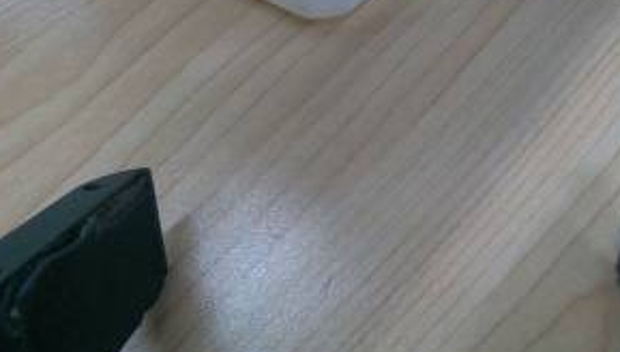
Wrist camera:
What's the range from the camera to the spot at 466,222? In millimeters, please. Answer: 99 millimeters
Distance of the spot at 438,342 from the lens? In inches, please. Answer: 3.5 inches
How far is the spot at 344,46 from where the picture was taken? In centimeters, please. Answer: 12.2 centimeters
